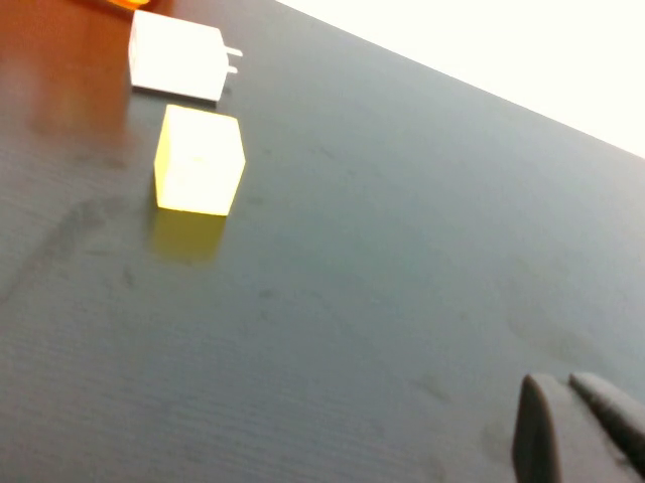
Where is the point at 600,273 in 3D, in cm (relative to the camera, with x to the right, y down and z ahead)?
(18.8, 1.2, 41.4)

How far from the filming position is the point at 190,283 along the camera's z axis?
0.276m

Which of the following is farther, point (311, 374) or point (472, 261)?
point (472, 261)

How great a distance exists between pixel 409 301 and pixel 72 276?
0.165m

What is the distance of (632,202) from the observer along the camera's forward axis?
20.30 inches

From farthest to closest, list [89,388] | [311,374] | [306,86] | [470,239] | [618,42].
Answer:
[618,42], [306,86], [470,239], [311,374], [89,388]

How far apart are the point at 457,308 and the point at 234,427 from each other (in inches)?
5.93

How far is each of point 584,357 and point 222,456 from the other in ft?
0.717

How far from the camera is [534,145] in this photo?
0.527 m

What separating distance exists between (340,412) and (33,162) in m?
0.185

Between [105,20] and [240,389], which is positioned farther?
[105,20]

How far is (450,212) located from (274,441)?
21.8 cm

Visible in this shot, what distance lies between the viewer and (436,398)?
28.2cm

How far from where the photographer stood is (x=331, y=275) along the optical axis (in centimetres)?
31.5

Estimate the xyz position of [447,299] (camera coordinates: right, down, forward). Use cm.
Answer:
(7.0, 2.5, 33.5)

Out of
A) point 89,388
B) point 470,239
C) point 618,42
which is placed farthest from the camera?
point 618,42

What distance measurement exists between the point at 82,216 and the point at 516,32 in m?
0.446

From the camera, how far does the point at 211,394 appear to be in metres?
0.239

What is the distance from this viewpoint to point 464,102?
0.536 meters

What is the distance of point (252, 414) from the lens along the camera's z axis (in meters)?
0.240

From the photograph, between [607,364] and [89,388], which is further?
[607,364]

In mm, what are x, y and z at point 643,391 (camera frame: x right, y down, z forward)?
(179, 76, 341)

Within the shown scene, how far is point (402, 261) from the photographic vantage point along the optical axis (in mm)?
345
